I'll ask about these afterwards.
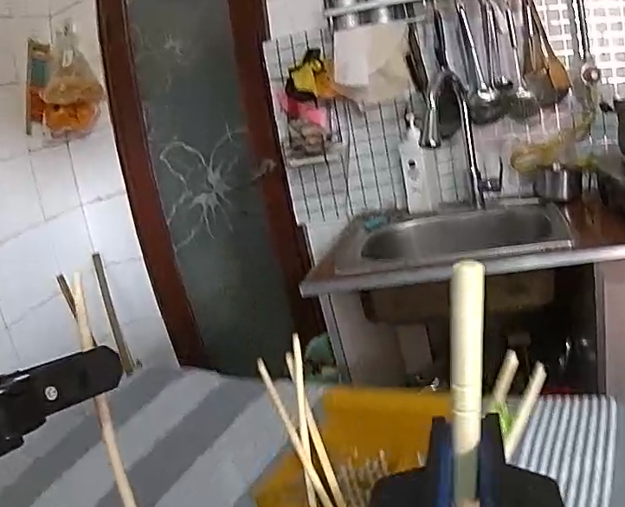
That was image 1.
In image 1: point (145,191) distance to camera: 1.87 m
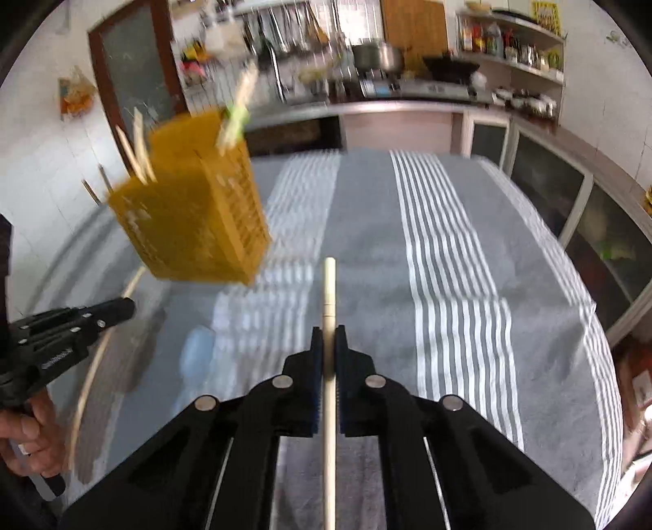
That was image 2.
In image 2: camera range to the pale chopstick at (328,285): 0.13 m
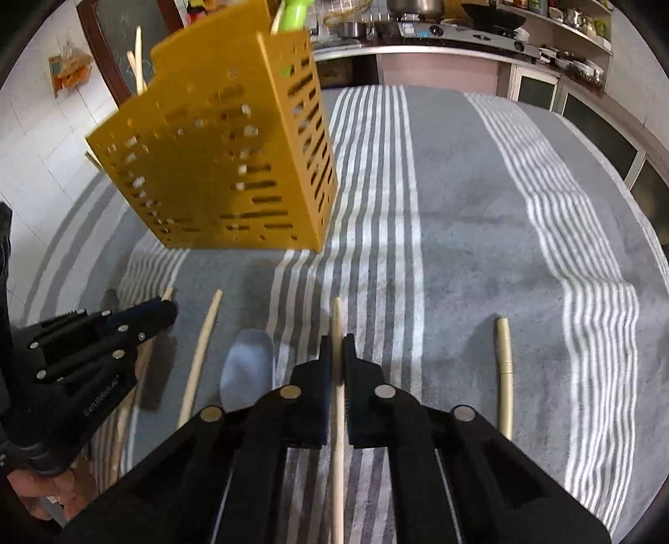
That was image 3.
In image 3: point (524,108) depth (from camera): 0.24 m
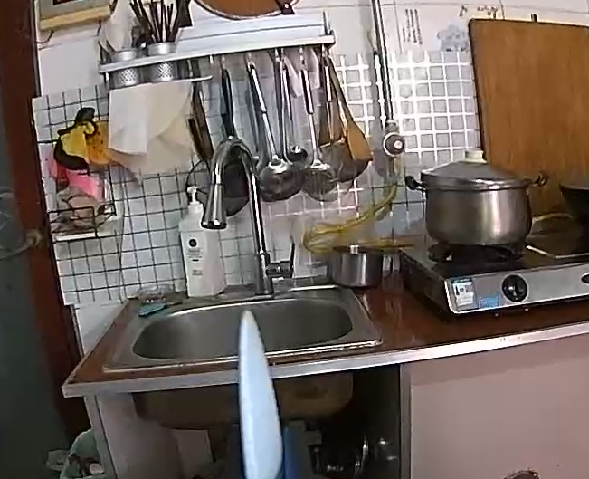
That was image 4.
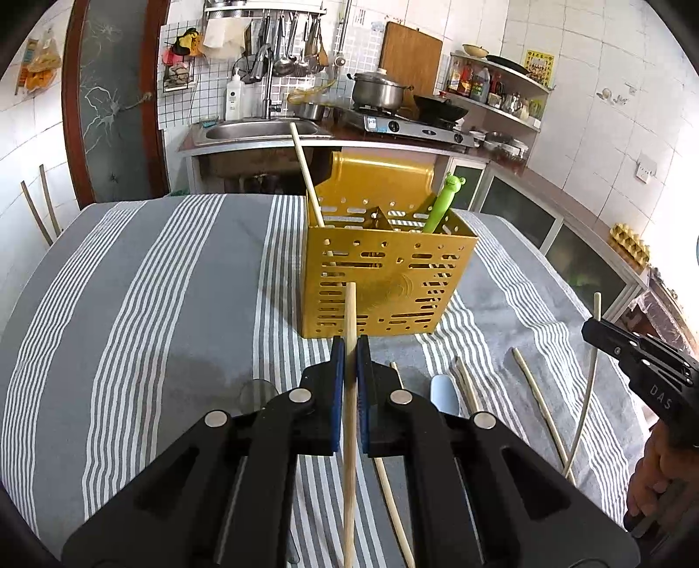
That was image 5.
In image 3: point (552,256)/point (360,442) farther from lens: point (552,256)
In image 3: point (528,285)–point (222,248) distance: 0.21 m
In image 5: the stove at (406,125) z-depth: 1.05 m
